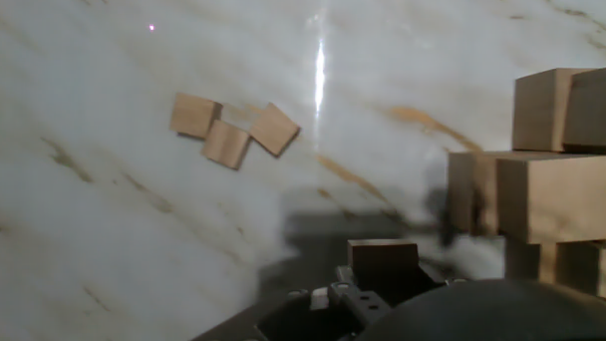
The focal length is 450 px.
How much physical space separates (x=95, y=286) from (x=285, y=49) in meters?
0.256

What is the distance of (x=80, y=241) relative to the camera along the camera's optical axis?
383 mm

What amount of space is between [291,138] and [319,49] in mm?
79

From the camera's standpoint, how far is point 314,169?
0.377m

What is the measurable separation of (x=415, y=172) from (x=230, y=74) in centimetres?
17.4

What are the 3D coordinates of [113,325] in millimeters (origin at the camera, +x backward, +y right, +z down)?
(-387, -162, 132)

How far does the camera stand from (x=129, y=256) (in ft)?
1.259

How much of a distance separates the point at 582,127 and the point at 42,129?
1.327ft

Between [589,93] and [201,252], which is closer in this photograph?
[589,93]

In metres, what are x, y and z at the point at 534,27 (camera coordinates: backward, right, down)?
(-0.366, 0.188, -0.116)

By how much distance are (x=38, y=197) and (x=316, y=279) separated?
243 millimetres

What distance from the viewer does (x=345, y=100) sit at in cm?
37.3

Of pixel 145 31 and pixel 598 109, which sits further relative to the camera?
pixel 145 31

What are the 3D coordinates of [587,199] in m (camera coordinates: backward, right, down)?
(-0.265, 0.168, 0.017)

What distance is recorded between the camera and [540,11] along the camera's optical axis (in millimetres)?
365

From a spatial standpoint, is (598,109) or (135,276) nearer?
(598,109)

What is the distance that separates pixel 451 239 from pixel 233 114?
0.210 metres

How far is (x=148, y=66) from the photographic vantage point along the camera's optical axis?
37.3 centimetres

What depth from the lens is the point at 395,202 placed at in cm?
37.8

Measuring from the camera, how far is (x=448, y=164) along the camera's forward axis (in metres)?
0.373

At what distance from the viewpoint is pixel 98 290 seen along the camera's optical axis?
1.266 feet
